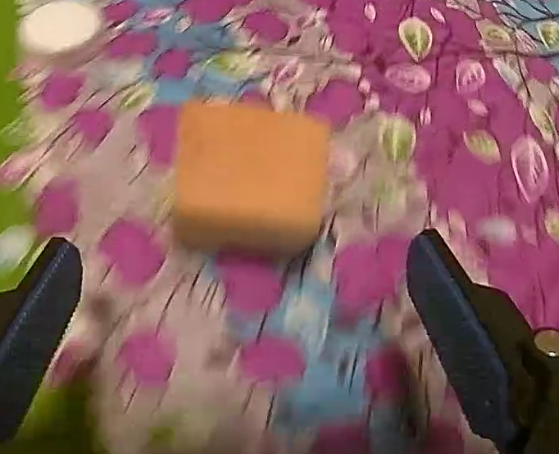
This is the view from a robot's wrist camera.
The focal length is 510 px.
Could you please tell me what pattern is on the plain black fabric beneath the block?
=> The fabric isn't plain black; it's colourful with leaves and spots.
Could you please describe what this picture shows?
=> A slightly blurry view from a gripper shows an orange block lying on a colourful fabric patterned with leaves and magenta spots, with a dark gripper finger on each side and a white round object near the top left corner.
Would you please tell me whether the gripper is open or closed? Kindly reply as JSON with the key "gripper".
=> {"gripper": "open"}
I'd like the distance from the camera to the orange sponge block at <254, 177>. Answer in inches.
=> 5.7
